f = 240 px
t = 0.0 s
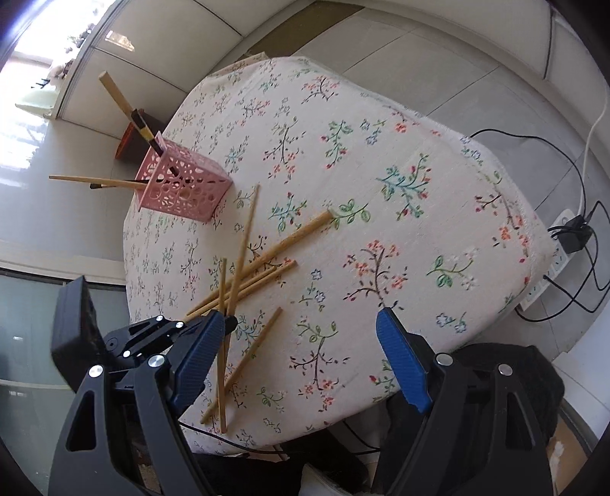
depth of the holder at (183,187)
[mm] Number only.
238
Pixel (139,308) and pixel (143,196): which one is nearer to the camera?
pixel (143,196)
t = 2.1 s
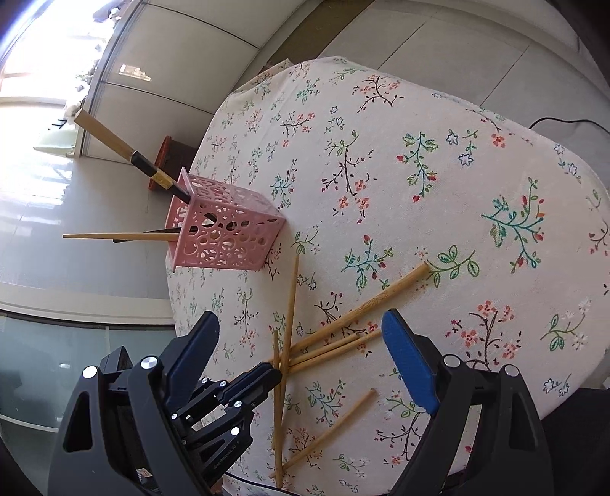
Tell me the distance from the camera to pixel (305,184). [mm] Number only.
225
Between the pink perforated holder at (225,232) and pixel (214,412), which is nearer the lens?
pink perforated holder at (225,232)
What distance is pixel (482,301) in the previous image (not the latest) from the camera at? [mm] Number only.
124
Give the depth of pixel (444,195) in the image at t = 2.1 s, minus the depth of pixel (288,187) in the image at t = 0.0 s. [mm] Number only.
-99
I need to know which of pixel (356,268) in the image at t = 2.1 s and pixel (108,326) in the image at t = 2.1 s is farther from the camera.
pixel (108,326) in the image at t = 2.1 s
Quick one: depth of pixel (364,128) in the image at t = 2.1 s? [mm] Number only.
180
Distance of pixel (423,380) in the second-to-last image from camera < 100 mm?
Yes
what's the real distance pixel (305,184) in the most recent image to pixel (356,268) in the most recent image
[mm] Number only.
101
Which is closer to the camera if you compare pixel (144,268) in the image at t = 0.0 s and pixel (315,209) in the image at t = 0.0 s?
pixel (315,209) in the image at t = 0.0 s
